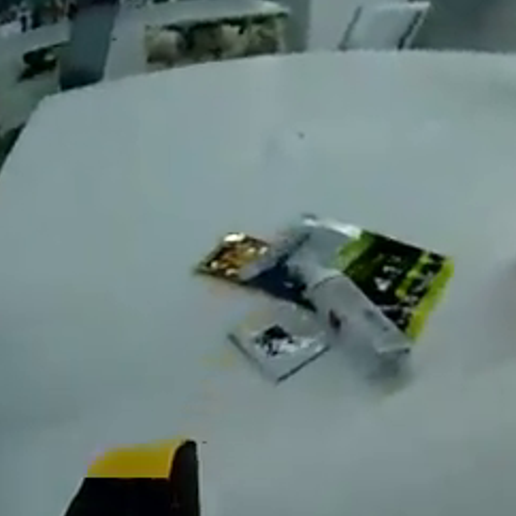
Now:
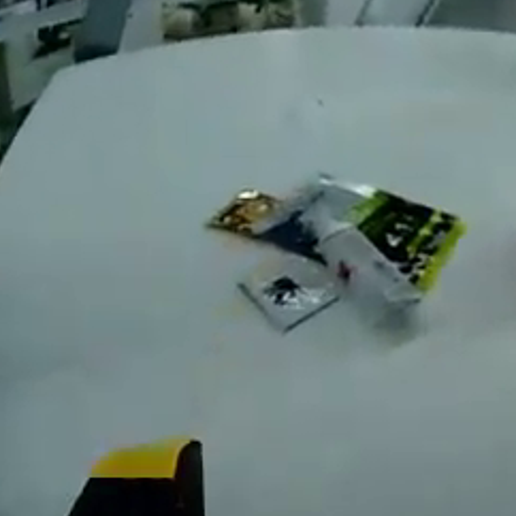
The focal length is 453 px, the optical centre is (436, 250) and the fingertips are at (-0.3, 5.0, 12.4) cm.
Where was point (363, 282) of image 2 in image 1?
[354, 331]
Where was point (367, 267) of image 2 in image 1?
[357, 316]
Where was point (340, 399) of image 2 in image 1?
[335, 450]
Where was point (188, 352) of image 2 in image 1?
[182, 404]
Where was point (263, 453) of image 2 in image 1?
[260, 500]
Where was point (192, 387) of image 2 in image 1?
[185, 426]
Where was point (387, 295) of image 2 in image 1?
[377, 345]
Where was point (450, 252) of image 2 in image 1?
[440, 294]
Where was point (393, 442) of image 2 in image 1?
[390, 491]
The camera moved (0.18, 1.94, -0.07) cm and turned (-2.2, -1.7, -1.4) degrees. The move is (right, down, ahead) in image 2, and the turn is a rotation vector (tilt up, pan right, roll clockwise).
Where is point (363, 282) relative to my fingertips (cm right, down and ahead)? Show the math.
Match in image 1: (354, 331)
Lens distortion: small
With the camera's turn undone = (354, 331) rotated by (2.2, 1.7, 1.4) degrees = (367, 311)
Parallax in y = 311 - 282 = 29 px
Pixels from centre = 311 - 250 = 61 px
Depth = (focal length * move down - pixels from centre * move ahead) / parallax = (453 * 1.94 - 61 * (-0.07)) / 29 = (878.82 - (-4.27)) / 29 = 883.09 / 29 = 30.5 cm
Right of the camera = (x - centre x) * depth / focal length = (363 - 436) * 30.5 / 453 = -4.9 cm
Down from the camera = (y - centre y) * depth / focal length = (282 - 250) * 30.5 / 453 = 2.2 cm
From the fingertips = (right, down, depth) - fingertips = (-4.9, 2.2, 30.5) - (-0.3, 5.0, 12.4) = (-4.6, -2.8, 18.1) cm
Would closing now pinch that exact spot? no
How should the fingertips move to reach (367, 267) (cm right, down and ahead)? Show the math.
Match in image 1: (357, 316)
Lens distortion: small
With the camera's turn undone = (357, 316) rotated by (2.2, 1.7, 1.4) degrees = (370, 296)
Parallax in y = 296 - 267 = 29 px
Pixels from centre = 296 - 250 = 46 px
Depth = (focal length * move down - pixels from centre * move ahead) / parallax = (453 * 1.94 - 46 * (-0.07)) / 29 = (878.82 - (-3.22)) / 29 = 882.04 / 29 = 30.4 cm
Right of the camera = (x - centre x) * depth / focal length = (367 - 436) * 30.4 / 453 = -4.6 cm
Down from the camera = (y - centre y) * depth / focal length = (267 - 250) * 30.4 / 453 = 1.1 cm
From the fingertips = (right, down, depth) - fingertips = (-4.6, 1.1, 30.4) - (-0.3, 5.0, 12.4) = (-4.3, -3.9, 18.0) cm
Would closing now pinch that exact spot? no
